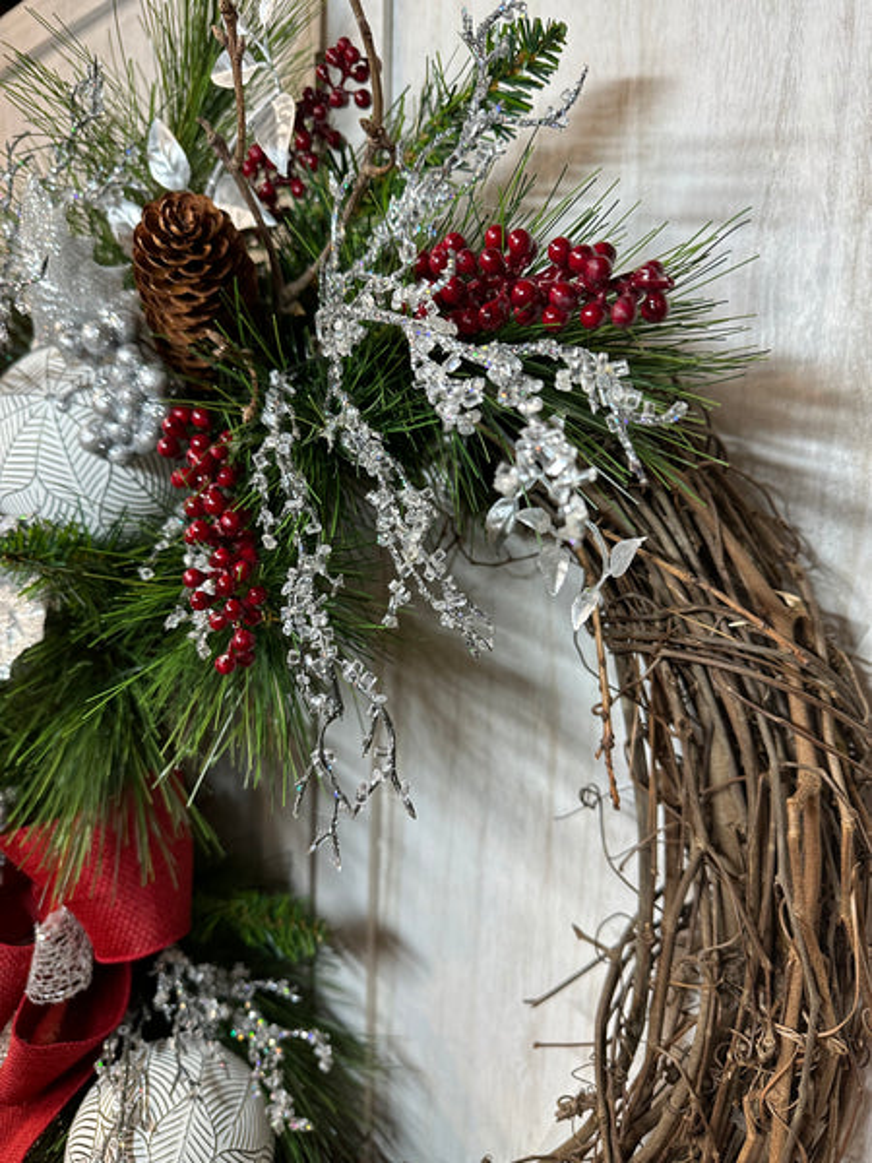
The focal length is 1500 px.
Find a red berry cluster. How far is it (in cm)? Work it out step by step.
Pixel: (216, 532)
Opposite edges: (188, 408), (245, 665)
Apparent size = sqrt((245 - 188)^2 + (665 - 408)^2) = 263 px
Actual size: about 9.8 cm
Distance from the camera = focal length * actual size / apparent size = 1500 * 9.8 / 263 = 55.9 cm
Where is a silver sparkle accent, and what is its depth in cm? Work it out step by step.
Pixel: (212, 1020)
Opposite edges: (121, 1028), (332, 1053)
Apparent size = sqrt((332 - 121)^2 + (1053 - 1028)^2) = 212 px
Actual size: about 9.9 cm
Distance from the camera = focal length * actual size / apparent size = 1500 * 9.9 / 212 = 70.0 cm
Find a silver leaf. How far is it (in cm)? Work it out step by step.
Pixel: (276, 128)
Opposite edges: (280, 94), (280, 173)
Apparent size = 173 - 94 = 79 px
Actual size: about 3.1 cm
Distance from the camera = focal length * actual size / apparent size = 1500 * 3.1 / 79 = 58.9 cm
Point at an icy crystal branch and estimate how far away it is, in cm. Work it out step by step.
Pixel: (314, 617)
Opposite edges: (272, 377), (338, 861)
Apparent size = sqrt((338 - 272)^2 + (861 - 377)^2) = 488 px
Actual size: about 17.3 cm
Distance from the camera = focal length * actual size / apparent size = 1500 * 17.3 / 488 = 53.2 cm
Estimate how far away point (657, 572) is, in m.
0.552
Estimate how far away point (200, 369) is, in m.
0.599
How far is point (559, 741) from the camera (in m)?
0.665
